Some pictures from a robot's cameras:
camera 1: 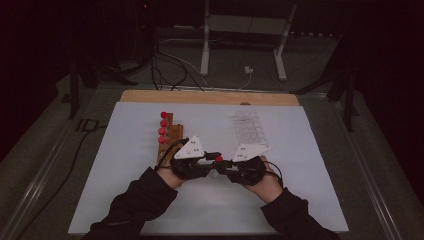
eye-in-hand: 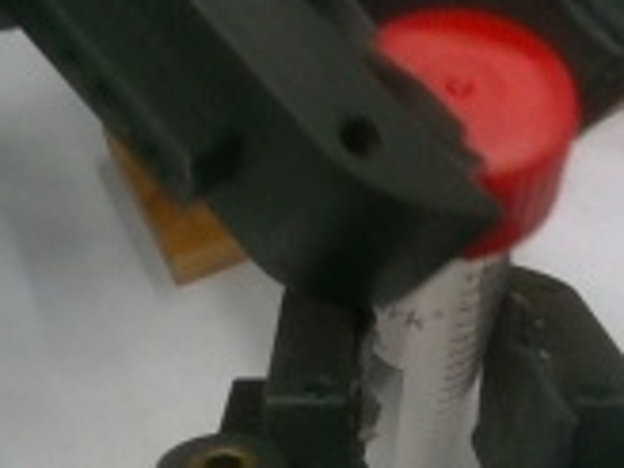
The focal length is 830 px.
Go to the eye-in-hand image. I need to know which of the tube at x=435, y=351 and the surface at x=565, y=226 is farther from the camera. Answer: the surface at x=565, y=226
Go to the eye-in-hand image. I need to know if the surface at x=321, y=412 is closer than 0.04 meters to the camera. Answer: nope
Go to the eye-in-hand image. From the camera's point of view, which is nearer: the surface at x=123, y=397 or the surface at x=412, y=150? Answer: the surface at x=412, y=150
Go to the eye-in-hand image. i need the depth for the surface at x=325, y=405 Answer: 0.074 meters
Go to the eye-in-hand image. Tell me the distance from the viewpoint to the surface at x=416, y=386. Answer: 0.096 meters
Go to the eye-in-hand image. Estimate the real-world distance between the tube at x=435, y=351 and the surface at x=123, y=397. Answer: 0.165 meters
